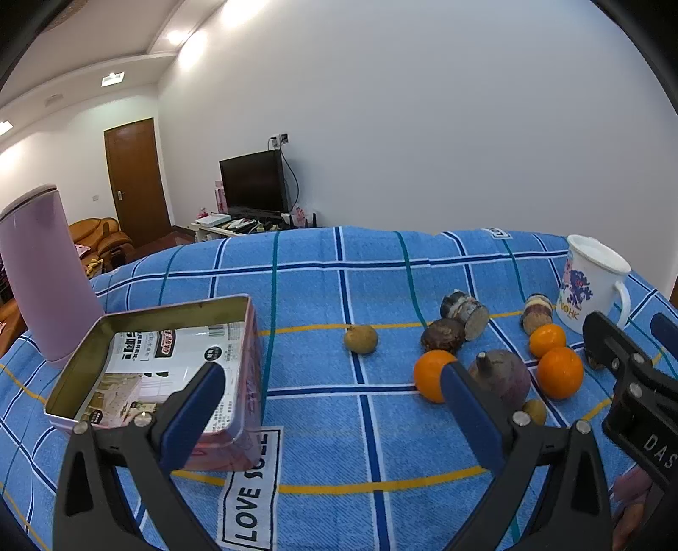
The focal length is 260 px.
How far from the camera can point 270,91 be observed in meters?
1.398

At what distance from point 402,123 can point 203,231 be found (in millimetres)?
1877

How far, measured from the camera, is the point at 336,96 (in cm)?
116.3

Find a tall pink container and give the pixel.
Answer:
(38, 271)

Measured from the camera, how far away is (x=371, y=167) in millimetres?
1264

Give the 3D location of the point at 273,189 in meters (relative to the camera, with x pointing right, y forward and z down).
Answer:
(-0.390, 1.611, -0.674)

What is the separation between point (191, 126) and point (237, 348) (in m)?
3.142

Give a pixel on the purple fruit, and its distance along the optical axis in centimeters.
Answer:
(503, 377), 13.3 centimeters

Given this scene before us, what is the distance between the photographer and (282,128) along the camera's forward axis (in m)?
1.493

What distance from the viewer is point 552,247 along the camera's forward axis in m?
0.286

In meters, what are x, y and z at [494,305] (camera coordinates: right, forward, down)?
(0.193, 0.265, 0.018)

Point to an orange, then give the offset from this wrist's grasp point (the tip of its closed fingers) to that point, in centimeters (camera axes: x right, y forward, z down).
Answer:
(432, 374), offset (7.1, 3.8, 2.5)

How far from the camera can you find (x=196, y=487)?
0.114 metres

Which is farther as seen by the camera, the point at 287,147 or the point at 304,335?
the point at 287,147

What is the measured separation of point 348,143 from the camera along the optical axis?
127.2cm

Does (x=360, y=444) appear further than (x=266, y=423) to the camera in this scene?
No

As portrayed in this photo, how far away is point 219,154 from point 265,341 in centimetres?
247.5

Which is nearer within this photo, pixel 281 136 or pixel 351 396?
pixel 351 396

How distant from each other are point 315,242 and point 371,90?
48.57 inches

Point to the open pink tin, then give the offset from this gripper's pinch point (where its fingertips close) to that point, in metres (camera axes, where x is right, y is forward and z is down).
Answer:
[169, 364], offset (-0.161, 0.082, 0.039)

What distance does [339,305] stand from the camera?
0.906ft
